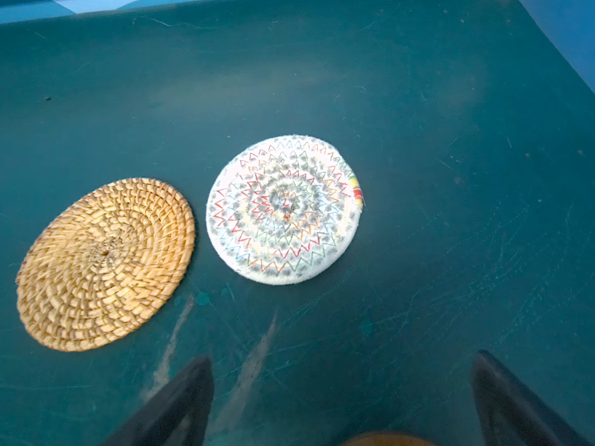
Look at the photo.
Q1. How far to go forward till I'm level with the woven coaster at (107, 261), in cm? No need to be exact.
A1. Close to 8 centimetres.

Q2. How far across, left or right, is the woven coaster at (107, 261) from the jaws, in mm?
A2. 143 millimetres to the left.

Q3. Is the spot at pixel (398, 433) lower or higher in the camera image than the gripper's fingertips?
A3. In the camera image, the spot at pixel (398, 433) appears lower than the gripper's fingertips.

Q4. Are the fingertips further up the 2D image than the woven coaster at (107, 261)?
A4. No.

